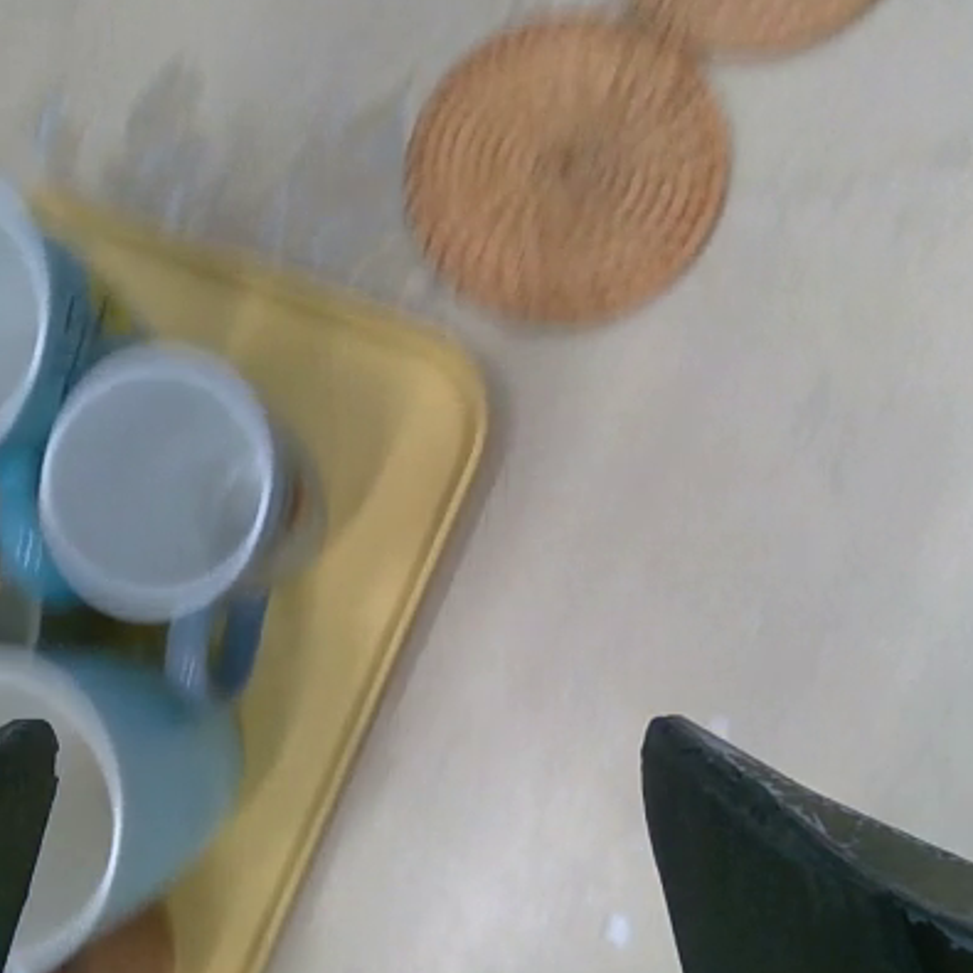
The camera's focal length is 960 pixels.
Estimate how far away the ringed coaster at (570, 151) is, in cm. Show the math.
Real size ~ 10.7 cm
Edge pixels: (420, 120), (715, 218)
Apparent size = sqrt((715 - 420)**2 + (218 - 120)**2) = 311 px
Distance = focal length * real size / apparent size = 960 * 10.7 / 311 = 33.0 cm
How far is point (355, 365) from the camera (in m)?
0.336
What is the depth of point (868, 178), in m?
0.301
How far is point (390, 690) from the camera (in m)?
0.332
